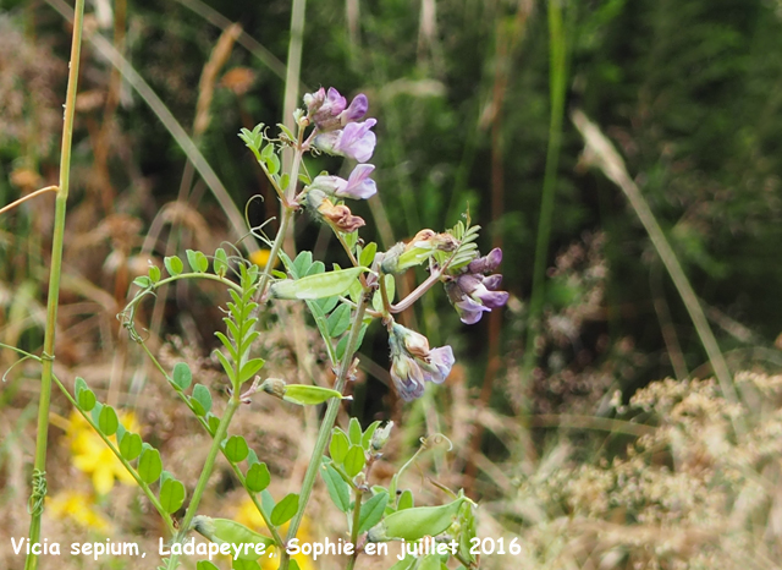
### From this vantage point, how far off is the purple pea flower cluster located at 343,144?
11.4 inches

